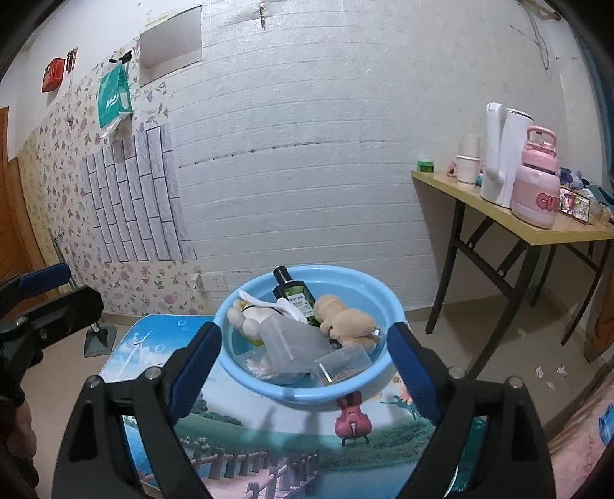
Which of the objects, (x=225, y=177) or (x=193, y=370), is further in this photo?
(x=225, y=177)

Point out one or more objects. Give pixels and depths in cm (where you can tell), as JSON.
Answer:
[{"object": "floor", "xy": [548, 374]}, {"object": "dark green bottle", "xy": [294, 293], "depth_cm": 35.8}, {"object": "tan plush toy", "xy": [345, 320], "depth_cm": 27.1}, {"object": "pink jug", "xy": [537, 184]}, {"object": "light blue basin", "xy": [388, 299], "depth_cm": 31.1}, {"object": "wooden folding table", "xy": [514, 218]}]

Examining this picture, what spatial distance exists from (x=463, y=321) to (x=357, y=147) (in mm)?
1011

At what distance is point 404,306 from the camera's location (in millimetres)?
1050

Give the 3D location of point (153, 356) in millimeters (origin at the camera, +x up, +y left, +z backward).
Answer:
(-182, 282, -344)

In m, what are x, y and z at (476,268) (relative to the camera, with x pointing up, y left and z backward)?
(-0.047, -0.844, -0.934)

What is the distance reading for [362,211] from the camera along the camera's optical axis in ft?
2.749

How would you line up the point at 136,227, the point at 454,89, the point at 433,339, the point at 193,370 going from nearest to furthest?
the point at 193,370 → the point at 454,89 → the point at 136,227 → the point at 433,339

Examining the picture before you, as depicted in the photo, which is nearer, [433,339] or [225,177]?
[225,177]

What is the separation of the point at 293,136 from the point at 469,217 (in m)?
0.750

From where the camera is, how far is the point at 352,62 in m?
0.577

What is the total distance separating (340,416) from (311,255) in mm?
714

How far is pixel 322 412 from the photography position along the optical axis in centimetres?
25.5

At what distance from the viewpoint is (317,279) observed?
0.403m

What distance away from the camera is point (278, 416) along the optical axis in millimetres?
253

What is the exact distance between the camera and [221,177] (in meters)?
0.783

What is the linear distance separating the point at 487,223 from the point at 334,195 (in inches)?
22.02

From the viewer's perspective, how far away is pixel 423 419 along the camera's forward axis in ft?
0.718
